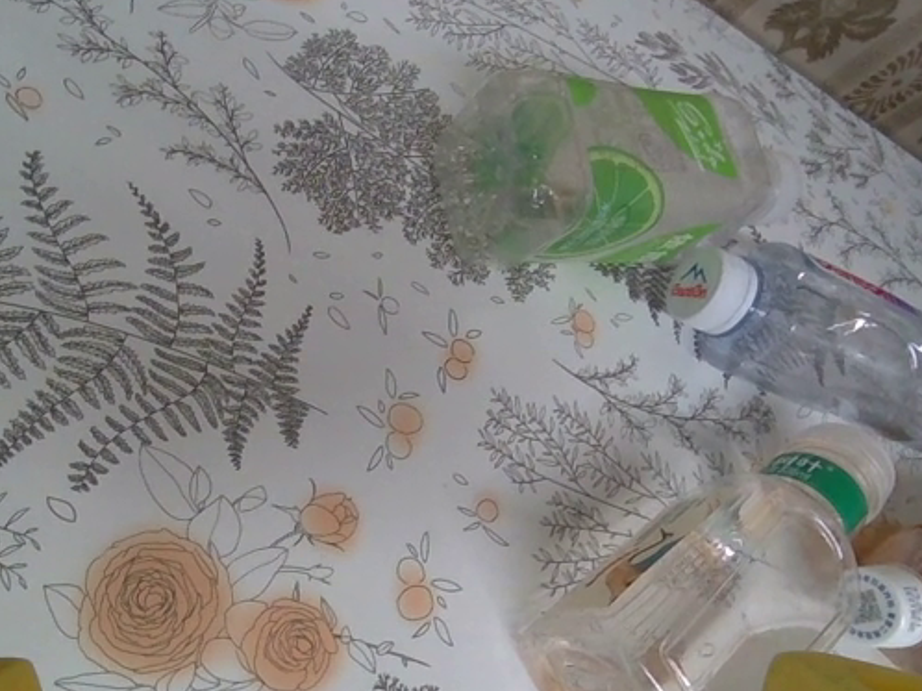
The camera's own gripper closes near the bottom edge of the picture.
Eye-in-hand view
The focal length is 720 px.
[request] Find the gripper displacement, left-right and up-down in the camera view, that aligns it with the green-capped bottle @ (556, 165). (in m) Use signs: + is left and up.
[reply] [-0.052, 0.046]
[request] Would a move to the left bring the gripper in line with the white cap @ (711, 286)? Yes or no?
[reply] No.
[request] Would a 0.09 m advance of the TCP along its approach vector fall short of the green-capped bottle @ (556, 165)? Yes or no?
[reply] Yes.
